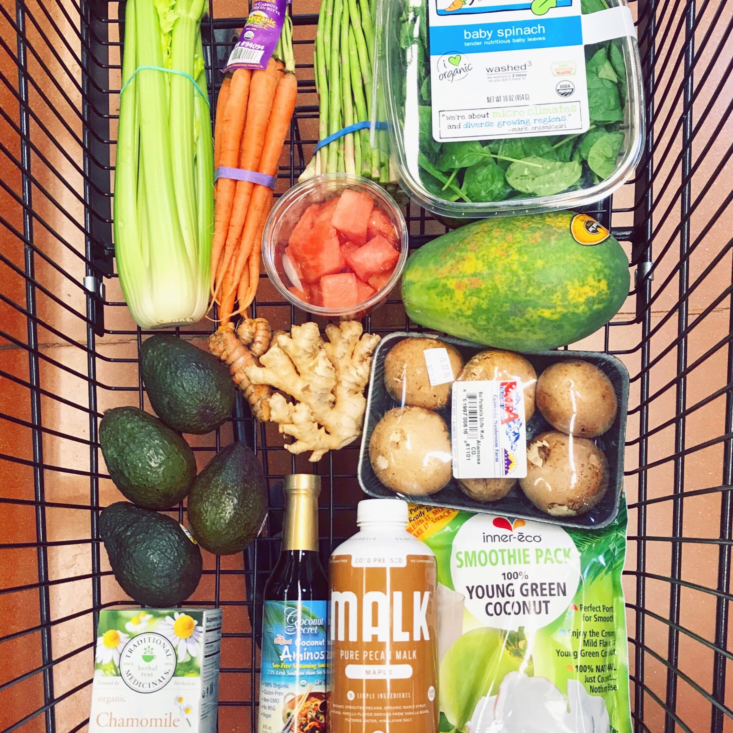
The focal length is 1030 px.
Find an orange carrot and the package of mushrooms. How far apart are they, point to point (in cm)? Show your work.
Orange carrot: pixel (249, 157), depth ~ 86.1 cm
Package of mushrooms: pixel (497, 429), depth ~ 78.4 cm
Gap in the image plane ~ 29.7 cm
Depth gap = 86.1 - 78.4 = 7.7 cm
Distance = sqrt(gap in the image plane**2 + depth gap**2) = sqrt(29.7**2 + 7.7**2) = 30.7 cm
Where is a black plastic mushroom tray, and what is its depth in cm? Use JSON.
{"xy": [534, 428], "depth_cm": 80.3}
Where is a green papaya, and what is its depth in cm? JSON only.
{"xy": [518, 281], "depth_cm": 75.9}
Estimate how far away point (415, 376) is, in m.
0.81
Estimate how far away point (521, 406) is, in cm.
78.7
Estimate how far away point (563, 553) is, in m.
0.79
